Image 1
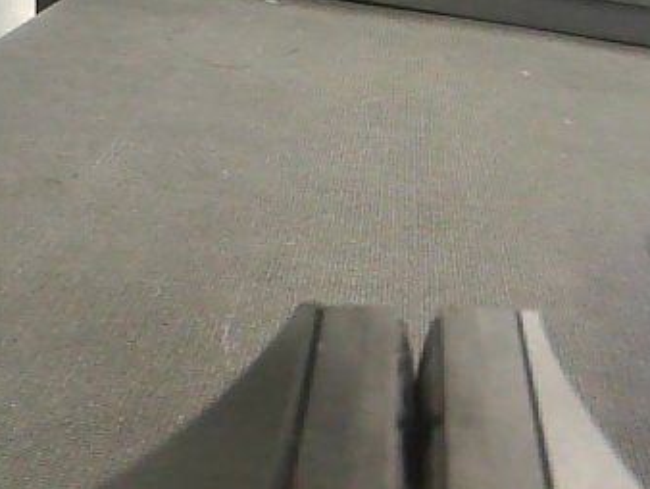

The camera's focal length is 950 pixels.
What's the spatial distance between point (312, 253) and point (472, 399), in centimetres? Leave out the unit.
37.3

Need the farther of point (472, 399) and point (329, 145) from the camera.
point (329, 145)

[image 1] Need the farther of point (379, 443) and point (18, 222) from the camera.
point (18, 222)

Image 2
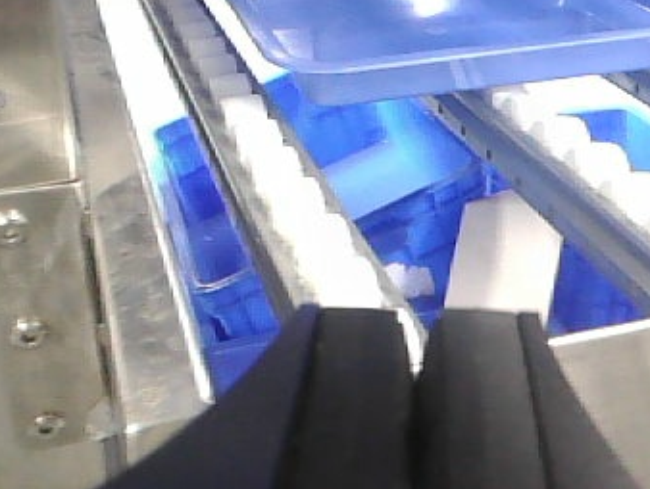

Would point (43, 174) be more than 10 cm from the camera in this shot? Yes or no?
yes

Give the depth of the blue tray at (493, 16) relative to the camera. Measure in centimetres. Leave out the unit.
64.5

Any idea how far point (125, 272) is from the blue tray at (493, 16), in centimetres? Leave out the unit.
41.2

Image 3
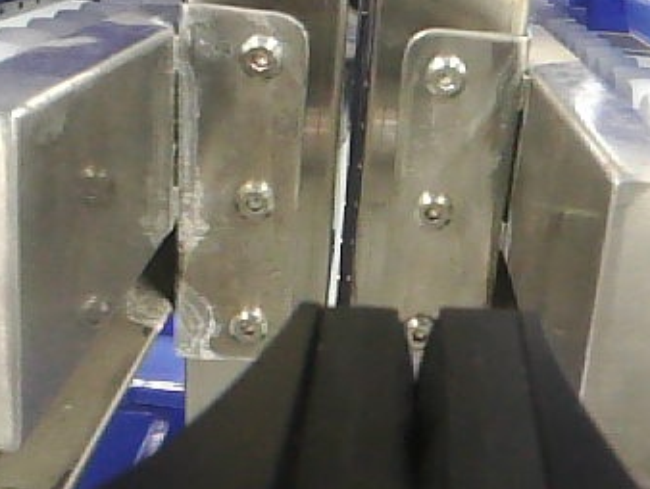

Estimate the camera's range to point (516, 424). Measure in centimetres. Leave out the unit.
8.7

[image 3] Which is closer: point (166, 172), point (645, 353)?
point (645, 353)

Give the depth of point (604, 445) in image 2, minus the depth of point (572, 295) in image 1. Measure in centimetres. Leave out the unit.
-36.5

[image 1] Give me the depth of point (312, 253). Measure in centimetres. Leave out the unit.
46.5

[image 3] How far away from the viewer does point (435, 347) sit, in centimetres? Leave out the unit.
9.9

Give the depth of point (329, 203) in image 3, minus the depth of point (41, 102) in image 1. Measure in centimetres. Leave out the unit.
-29.6

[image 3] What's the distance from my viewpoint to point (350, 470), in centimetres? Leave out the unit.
8.3

